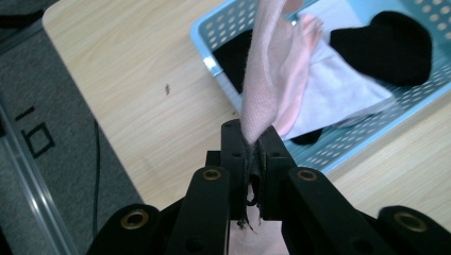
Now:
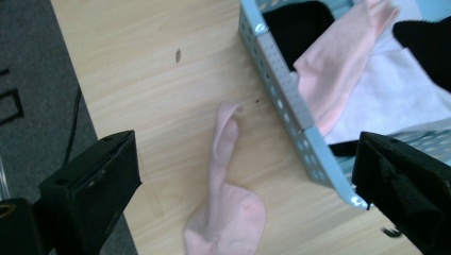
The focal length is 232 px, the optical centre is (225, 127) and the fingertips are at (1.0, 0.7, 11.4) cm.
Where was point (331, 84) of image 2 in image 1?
[283, 94]
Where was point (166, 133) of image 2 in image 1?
[169, 150]
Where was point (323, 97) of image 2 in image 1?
[278, 104]
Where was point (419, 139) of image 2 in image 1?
[361, 122]
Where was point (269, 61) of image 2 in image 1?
[223, 88]
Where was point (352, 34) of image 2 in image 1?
[292, 53]
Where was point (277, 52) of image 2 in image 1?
[227, 82]
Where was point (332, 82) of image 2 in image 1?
[283, 92]
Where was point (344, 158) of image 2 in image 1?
[307, 146]
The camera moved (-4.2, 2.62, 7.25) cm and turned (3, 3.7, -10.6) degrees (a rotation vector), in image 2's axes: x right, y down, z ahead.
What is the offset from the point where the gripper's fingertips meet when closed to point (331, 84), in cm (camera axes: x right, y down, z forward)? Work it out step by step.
Same point in image 1: (283, 94)
Lens distortion: small
With the camera's turn undone = (283, 94) rotated by (-3, -3.7, 10.6) degrees = (271, 116)
Disparity in x = 271 − 331 = -60 px
Pixels from centre = 271 − 225 = 46 px
Depth = (focal length × move right − pixels from centre × move ahead) ÷ disparity = (232 × (-4.2) − 46 × 7.25) ÷ (-60) = (-974.4 − 333.5) ÷ (-60) = -1307.9 ÷ (-60) = 21.8 cm
Right of the camera ≈ 10.1 cm
Down from the camera ≈ -4.1 cm
From the fingertips = (right, down, depth) − fingertips = (10.1, -4.1, 21.8) − (1.0, 0.7, 11.4) = (9.1, -4.8, 10.4) cm
Between the fingers? no
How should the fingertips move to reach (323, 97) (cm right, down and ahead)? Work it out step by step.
Same point in image 1: (278, 104)
Lens distortion: small
With the camera's turn undone = (278, 104) rotated by (-3, -3.7, 10.6) degrees = (265, 125)
Disparity in x = 265 − 323 = -58 px
Pixels from centre = 265 − 225 = 40 px
Depth = (focal length × move right − pixels from centre × move ahead) ÷ disparity = (232 × (-4.2) − 40 × 7.25) ÷ (-58) = (-974.4 − 290) ÷ (-58) = -1264.4 ÷ (-58) = 21.8 cm
Right of the camera ≈ 9.3 cm
Down from the camera ≈ -2.9 cm
From the fingertips = (right, down, depth) − fingertips = (9.3, -2.9, 21.8) − (1.0, 0.7, 11.4) = (8.3, -3.6, 10.4) cm
Between the fingers? no
